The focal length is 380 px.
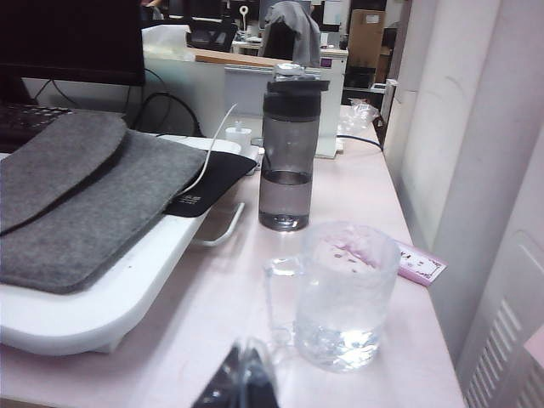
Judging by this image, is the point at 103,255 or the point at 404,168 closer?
the point at 103,255

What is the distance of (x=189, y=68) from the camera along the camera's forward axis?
70.0 centimetres

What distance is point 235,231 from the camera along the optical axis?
19.71 inches

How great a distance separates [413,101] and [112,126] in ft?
1.83

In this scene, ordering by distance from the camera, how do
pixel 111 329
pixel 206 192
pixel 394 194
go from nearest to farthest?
pixel 111 329
pixel 206 192
pixel 394 194

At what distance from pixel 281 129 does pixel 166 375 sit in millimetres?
285

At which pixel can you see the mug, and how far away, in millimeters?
(344, 292), 279 millimeters

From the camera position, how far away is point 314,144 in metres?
0.48

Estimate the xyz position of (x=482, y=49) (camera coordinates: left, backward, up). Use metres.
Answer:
(-0.224, -0.428, 0.172)

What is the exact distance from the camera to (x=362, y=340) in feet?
0.99

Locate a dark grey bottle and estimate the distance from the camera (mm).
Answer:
(289, 154), 470 mm

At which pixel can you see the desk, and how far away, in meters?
(229, 289), 0.395 meters

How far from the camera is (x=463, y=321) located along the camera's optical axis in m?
0.54

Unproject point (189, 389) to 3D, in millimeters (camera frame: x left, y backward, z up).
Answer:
(67, -290, -138)

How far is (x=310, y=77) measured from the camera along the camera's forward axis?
44.0cm

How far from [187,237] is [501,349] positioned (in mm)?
371

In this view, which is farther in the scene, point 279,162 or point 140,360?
point 279,162

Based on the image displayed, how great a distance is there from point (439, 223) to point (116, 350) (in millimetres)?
401

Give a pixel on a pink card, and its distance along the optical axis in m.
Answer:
[419, 264], 0.439 m

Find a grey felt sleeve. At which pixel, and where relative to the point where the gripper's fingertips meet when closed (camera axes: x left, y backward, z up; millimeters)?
(76,204), offset (195, -295, 39)

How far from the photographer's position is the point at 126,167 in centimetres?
47.1

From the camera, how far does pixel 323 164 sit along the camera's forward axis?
758 millimetres
